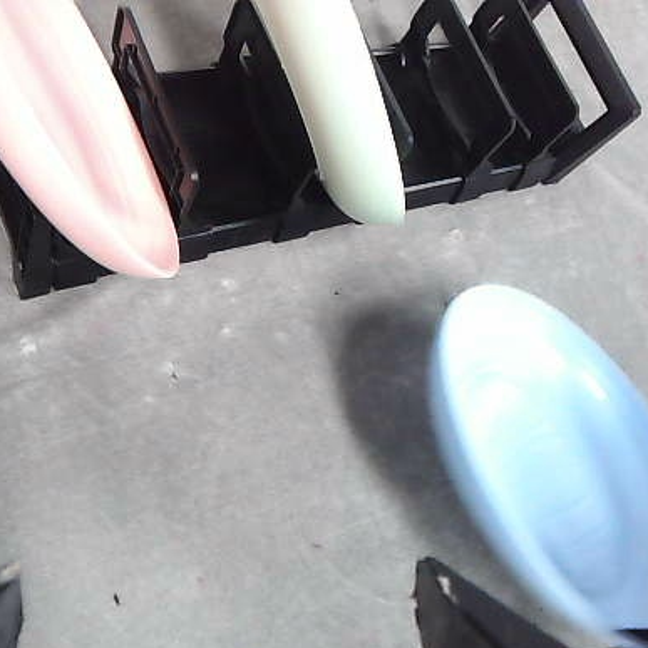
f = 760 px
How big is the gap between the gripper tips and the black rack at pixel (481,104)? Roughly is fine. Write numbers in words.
four hundred forty-nine millimetres
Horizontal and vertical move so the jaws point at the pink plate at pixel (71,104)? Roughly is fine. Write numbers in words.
seventy-two millimetres left; seventy-seven millimetres up
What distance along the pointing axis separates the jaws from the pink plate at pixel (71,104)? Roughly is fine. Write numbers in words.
two hundred eighty-six millimetres
